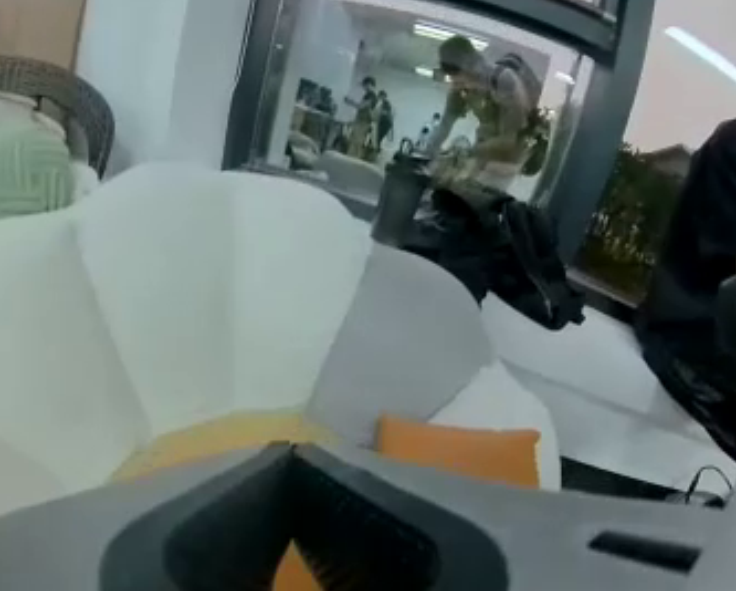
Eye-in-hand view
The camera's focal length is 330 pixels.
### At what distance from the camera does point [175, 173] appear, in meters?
0.42 m.

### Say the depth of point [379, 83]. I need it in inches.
34 in.

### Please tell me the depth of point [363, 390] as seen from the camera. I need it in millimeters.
495 mm.

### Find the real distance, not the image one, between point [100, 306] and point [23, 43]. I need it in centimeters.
97 cm.

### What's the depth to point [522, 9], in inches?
25 in.

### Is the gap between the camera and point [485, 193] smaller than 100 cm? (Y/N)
Y.

